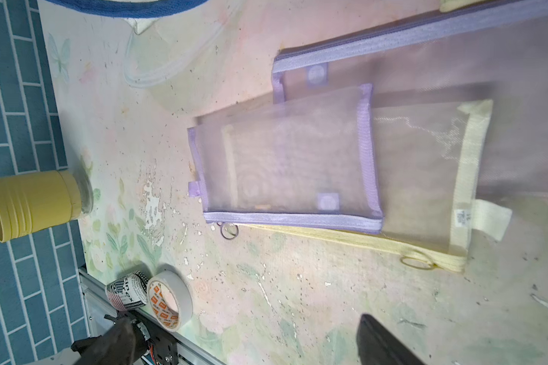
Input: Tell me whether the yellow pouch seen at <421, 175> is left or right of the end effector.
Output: Hmm, right.
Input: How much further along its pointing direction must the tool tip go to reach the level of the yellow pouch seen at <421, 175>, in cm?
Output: That'd be 12.2 centimeters.
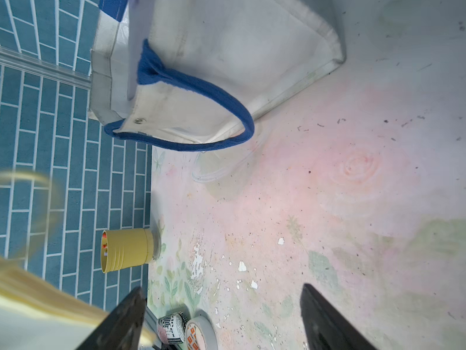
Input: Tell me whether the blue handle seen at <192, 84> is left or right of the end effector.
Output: Hmm, left.
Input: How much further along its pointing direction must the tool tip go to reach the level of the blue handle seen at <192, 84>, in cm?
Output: That'd be 13.7 centimeters.
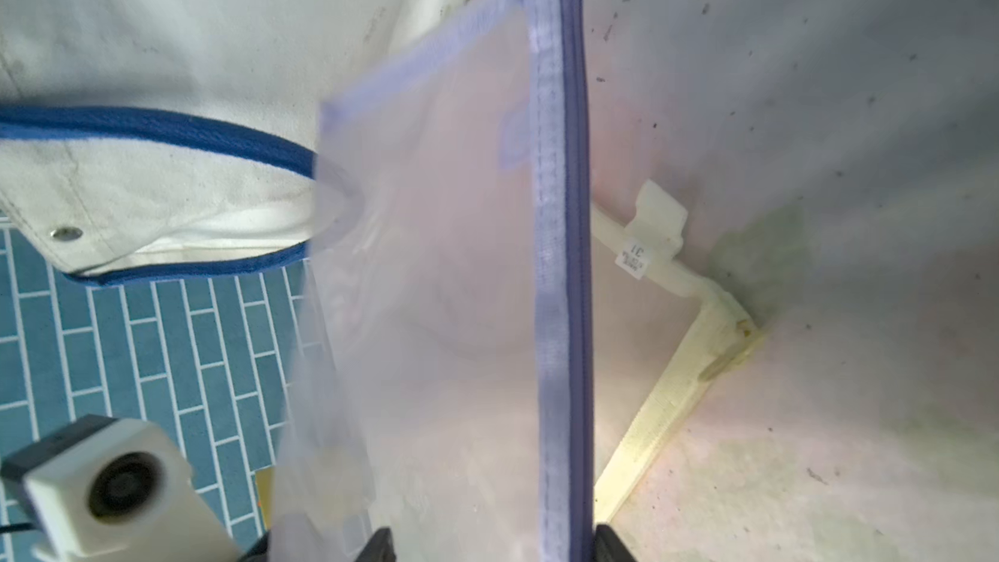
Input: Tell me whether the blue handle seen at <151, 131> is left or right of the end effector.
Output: Hmm, left.
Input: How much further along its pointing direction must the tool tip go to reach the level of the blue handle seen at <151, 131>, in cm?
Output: That'd be 12.5 centimeters.
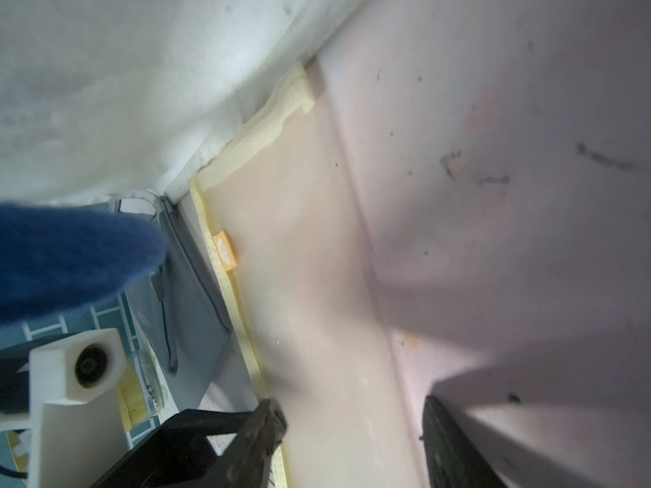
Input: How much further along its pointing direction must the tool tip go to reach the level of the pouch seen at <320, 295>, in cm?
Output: That'd be 3.4 centimeters.
